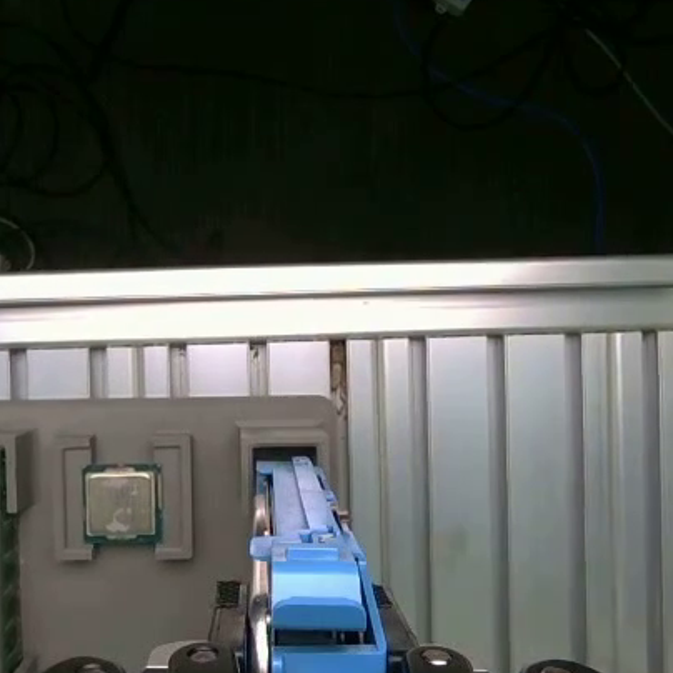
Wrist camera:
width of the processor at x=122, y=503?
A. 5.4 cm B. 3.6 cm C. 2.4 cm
B
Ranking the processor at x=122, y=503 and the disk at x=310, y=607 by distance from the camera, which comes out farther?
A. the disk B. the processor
B
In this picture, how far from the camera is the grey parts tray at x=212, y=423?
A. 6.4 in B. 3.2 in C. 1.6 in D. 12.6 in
D
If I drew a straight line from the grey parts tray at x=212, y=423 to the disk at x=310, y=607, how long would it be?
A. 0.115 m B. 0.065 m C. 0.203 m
C
